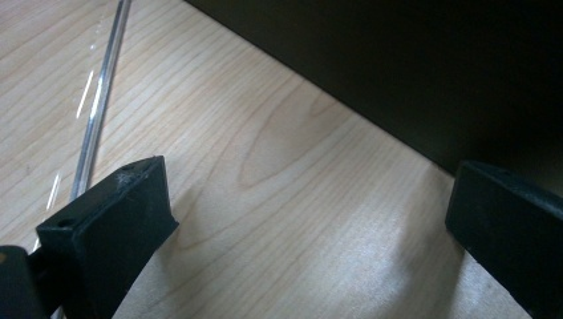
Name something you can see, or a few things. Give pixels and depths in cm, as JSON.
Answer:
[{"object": "tray wall", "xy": [412, 73], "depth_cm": 8.2}]

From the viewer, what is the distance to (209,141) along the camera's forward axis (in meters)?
0.108

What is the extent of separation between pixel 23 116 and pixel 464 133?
0.157 m

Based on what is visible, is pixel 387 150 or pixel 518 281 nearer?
pixel 518 281

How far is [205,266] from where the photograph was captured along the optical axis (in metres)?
0.089

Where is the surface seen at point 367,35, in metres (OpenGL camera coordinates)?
(0.025, 0.036, -0.083)

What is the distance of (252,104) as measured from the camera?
0.115 metres

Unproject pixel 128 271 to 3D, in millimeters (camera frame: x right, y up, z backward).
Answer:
(-36, -26, -67)

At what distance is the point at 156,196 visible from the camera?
0.252 feet

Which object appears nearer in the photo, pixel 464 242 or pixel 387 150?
pixel 464 242

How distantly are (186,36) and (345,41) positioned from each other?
0.078 meters

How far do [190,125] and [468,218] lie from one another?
96mm

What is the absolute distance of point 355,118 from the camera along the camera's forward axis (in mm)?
112

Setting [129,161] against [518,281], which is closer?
[518,281]

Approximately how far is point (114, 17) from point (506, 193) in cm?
16.6

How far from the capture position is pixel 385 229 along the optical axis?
9.4 centimetres

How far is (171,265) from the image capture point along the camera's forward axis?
0.293 feet

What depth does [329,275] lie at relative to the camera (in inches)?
3.47
